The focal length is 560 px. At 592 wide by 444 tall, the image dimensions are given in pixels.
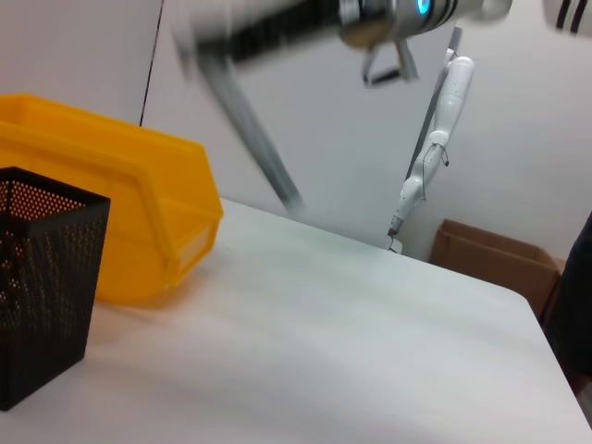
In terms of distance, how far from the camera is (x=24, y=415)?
12.05 inches

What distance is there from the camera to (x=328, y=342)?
1.572 feet

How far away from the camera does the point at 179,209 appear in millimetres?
538

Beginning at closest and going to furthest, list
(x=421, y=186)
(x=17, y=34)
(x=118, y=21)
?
(x=17, y=34), (x=118, y=21), (x=421, y=186)

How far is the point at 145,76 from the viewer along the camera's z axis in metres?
0.82

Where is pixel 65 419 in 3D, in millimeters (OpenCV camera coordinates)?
(-123, 107, 311)

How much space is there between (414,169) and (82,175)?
1.90 meters

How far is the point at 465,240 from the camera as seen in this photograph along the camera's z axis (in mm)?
2373

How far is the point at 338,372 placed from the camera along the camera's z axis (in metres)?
0.43

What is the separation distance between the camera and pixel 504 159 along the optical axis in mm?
2603

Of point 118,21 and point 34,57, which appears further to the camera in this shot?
point 118,21

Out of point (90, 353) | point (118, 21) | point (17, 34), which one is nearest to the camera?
point (90, 353)

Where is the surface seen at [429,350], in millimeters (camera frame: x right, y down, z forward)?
(127, 114, 516)

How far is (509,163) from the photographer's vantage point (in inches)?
102.49

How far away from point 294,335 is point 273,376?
0.244 ft

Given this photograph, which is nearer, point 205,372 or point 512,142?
point 205,372

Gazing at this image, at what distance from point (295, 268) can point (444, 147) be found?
1.65 m

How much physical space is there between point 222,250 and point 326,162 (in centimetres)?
25.4

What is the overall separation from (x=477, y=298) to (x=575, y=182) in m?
2.19

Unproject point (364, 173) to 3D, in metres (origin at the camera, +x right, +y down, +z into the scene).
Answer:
(0.108, -0.074, 0.808)

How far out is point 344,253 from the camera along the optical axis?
0.73m

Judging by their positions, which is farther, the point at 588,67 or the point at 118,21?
the point at 588,67

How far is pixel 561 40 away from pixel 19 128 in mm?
2525
